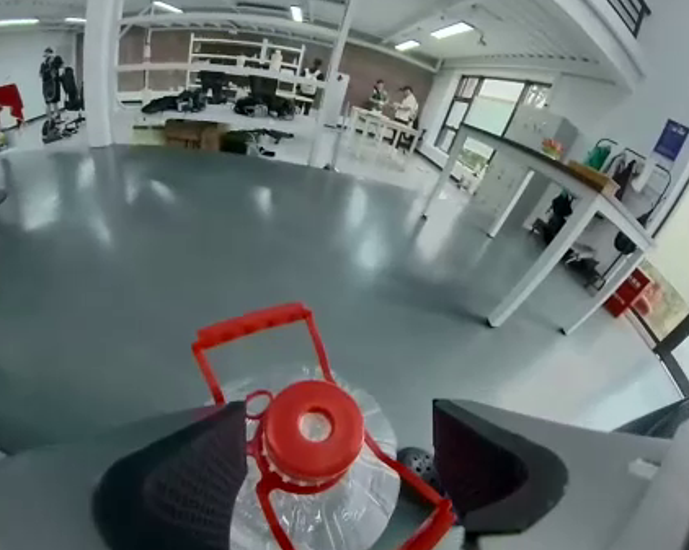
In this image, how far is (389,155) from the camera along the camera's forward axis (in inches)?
198.91

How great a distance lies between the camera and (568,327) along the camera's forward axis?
50.45 inches

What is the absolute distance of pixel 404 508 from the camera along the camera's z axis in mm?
497

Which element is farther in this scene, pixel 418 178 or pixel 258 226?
pixel 418 178

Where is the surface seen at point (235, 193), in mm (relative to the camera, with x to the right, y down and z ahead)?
(-673, -511, 1427)

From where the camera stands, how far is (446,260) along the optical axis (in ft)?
4.89

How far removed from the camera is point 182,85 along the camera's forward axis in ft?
15.18

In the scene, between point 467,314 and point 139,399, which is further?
point 467,314

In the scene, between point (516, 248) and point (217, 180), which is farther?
point (516, 248)

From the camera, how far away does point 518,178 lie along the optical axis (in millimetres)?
2680

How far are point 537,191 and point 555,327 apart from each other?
8.460 feet

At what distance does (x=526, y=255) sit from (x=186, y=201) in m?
2.80

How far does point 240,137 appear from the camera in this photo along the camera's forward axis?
6.623 ft

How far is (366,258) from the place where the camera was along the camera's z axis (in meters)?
1.26

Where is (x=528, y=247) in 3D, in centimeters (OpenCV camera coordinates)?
(197.7, -31.2, 229.0)

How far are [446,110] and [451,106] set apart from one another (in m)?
0.16

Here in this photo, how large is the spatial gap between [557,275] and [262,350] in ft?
8.97
